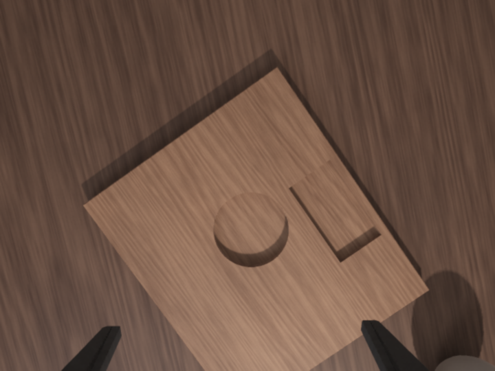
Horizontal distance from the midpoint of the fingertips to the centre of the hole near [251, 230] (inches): 0.5
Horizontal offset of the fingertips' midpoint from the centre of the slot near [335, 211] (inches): 2.3
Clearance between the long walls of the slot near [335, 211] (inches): 1.1
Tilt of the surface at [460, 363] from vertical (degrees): 5
